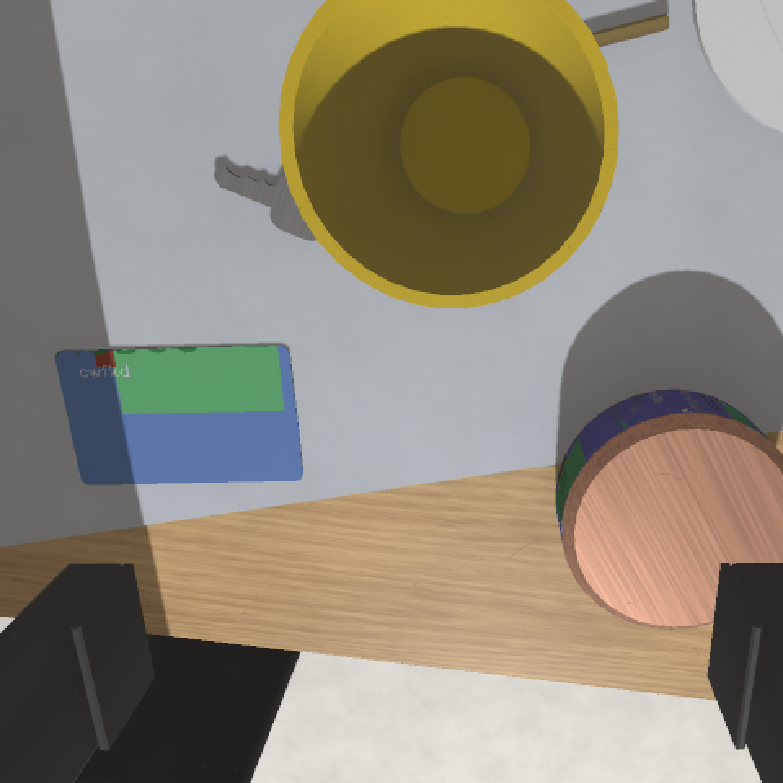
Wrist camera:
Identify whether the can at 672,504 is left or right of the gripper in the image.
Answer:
right
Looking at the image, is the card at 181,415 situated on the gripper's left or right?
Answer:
left
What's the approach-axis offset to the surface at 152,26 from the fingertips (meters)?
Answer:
around 0.170 m
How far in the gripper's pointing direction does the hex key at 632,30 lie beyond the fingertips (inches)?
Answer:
around 6.6 in
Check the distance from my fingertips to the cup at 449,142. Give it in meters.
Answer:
around 0.178 m
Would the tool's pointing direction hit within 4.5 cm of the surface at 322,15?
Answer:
no
